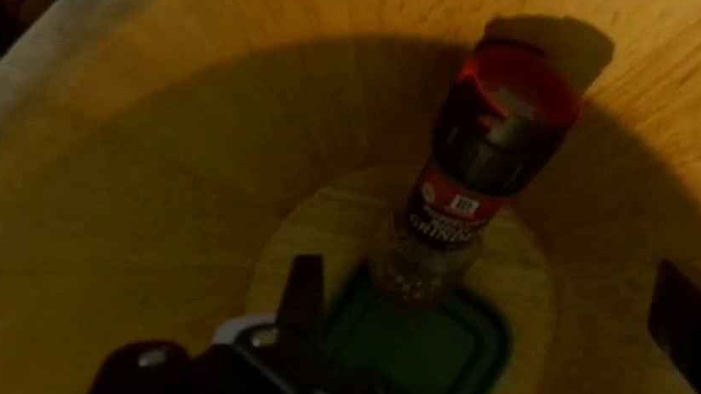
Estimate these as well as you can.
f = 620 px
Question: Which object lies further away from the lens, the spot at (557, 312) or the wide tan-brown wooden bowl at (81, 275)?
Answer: The spot at (557, 312) lies farther out.

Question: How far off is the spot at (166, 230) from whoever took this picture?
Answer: The spot at (166, 230) sits about 22.9 centimetres away.

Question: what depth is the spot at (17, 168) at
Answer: The depth is 16.1 centimetres.

